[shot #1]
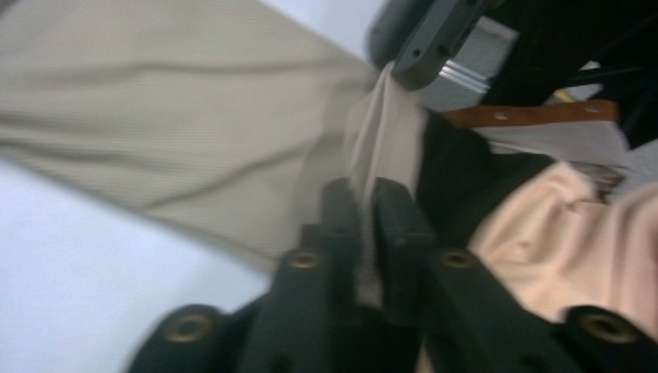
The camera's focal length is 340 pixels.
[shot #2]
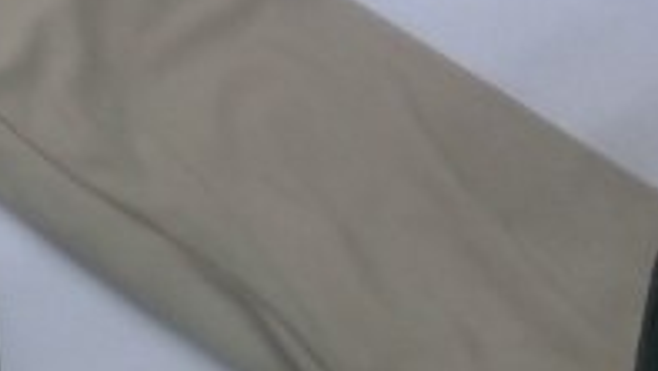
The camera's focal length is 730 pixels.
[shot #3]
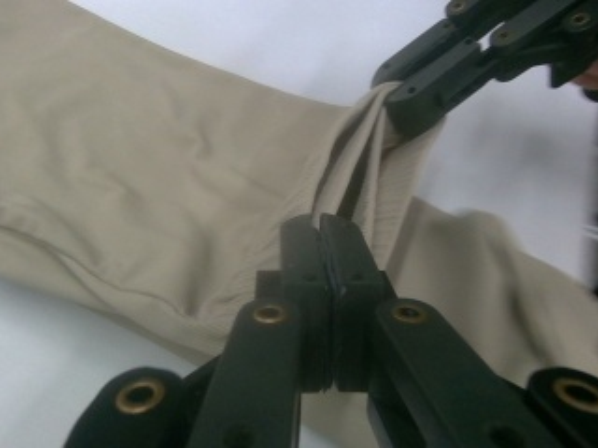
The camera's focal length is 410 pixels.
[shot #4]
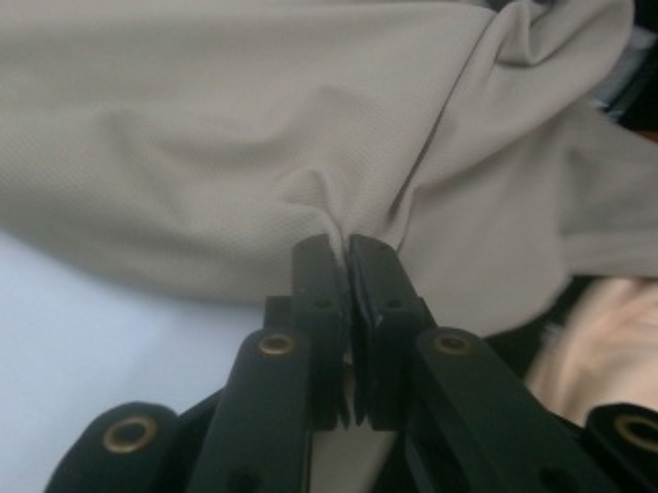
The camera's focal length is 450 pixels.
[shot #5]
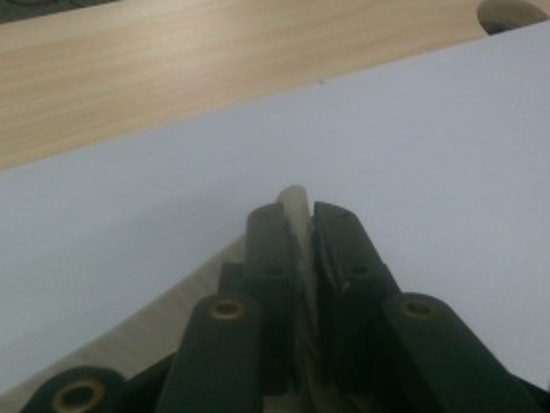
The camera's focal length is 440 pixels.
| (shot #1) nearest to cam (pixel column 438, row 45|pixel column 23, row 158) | pixel column 23, row 158 |
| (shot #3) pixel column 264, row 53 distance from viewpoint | 11.4 inches |
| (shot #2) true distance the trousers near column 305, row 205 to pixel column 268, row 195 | 0.5 inches |
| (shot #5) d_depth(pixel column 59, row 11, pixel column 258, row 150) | 37.5 inches |
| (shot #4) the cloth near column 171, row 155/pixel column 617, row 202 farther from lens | pixel column 617, row 202 |
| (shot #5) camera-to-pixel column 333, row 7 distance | 9.8 inches |
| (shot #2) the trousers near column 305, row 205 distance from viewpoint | 9.3 inches |
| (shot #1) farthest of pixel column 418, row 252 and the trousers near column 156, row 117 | the trousers near column 156, row 117 |
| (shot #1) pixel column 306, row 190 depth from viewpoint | 5.1 inches |
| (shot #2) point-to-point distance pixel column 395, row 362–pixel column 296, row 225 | 2.2 inches |
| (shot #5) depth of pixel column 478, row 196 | 6.6 inches |
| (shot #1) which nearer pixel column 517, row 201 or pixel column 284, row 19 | pixel column 284, row 19 |
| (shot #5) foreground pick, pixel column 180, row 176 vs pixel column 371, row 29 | pixel column 180, row 176 |
